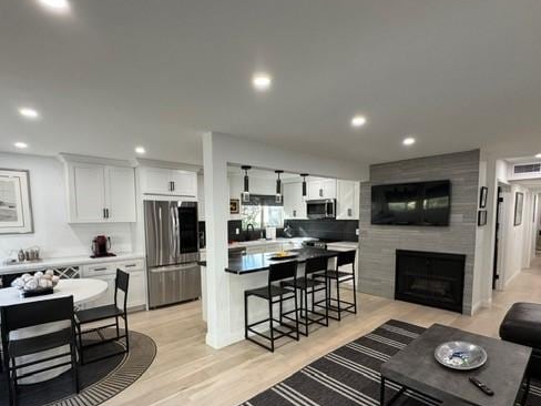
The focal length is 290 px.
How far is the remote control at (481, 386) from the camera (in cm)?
187.5
